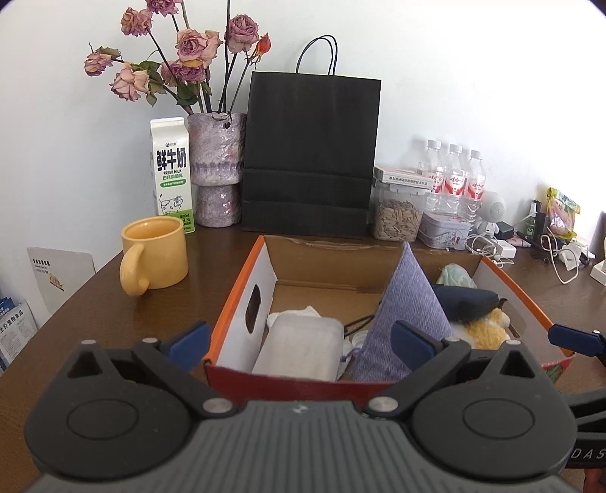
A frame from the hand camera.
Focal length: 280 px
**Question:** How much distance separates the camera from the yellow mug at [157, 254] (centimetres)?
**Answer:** 33.5 cm

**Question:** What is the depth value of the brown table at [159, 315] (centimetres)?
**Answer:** 30.6 cm

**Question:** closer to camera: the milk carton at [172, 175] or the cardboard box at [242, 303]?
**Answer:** The cardboard box

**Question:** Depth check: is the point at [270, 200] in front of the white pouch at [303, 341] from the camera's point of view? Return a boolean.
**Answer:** False

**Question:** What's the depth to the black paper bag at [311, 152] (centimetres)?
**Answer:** 51.5 cm

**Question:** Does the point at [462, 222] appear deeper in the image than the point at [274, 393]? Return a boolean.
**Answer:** True

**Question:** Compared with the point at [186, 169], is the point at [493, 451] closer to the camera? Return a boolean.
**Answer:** True

